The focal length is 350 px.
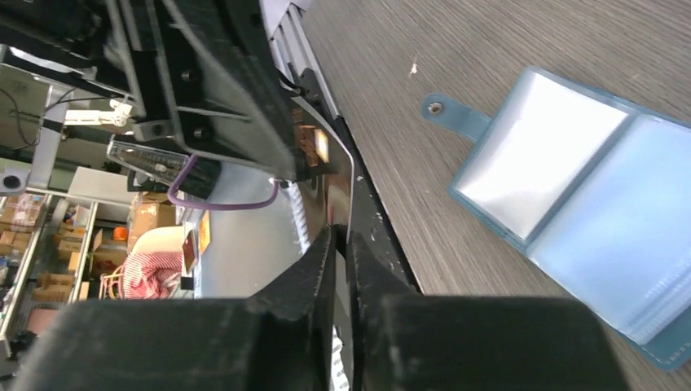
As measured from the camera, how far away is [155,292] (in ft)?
4.81

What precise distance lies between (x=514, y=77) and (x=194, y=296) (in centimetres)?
69.0

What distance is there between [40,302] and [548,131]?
4.17 meters

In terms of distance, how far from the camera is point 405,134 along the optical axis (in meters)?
0.34

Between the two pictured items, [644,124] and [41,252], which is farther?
[41,252]

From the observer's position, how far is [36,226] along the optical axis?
10.923ft

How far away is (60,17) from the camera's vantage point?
19.6 cm

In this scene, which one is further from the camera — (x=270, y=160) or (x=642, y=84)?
(x=642, y=84)

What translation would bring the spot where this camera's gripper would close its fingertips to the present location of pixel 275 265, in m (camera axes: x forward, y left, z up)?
(0.326, 0.095, -0.075)

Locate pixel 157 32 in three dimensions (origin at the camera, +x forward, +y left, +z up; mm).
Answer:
(161, 88, 76)

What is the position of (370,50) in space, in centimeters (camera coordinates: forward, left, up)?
(41.2, -2.7, 17.2)

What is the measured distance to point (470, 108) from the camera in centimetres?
25.4

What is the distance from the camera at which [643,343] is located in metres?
0.16

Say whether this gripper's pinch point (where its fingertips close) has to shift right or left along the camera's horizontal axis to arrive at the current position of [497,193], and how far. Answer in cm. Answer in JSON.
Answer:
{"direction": "right", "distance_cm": 10.1}

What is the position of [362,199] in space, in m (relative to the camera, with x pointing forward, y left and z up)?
(0.364, -0.015, -0.002)

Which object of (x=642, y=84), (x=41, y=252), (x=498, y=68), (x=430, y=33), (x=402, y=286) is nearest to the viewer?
(x=402, y=286)

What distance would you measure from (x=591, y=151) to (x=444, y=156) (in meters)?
0.11

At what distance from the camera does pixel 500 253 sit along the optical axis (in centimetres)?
23.8

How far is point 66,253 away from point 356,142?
13.614 ft

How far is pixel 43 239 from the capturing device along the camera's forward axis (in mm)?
3358

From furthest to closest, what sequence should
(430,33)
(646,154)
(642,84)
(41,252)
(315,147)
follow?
(41,252)
(430,33)
(642,84)
(646,154)
(315,147)

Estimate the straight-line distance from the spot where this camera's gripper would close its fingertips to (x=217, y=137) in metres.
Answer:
0.09

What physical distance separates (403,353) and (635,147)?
20.9cm

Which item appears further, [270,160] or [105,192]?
[105,192]

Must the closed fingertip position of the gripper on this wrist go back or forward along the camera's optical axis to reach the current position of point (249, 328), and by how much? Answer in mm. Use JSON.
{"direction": "back", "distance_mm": 118}

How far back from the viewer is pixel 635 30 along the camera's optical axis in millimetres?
203

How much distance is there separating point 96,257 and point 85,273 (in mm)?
184
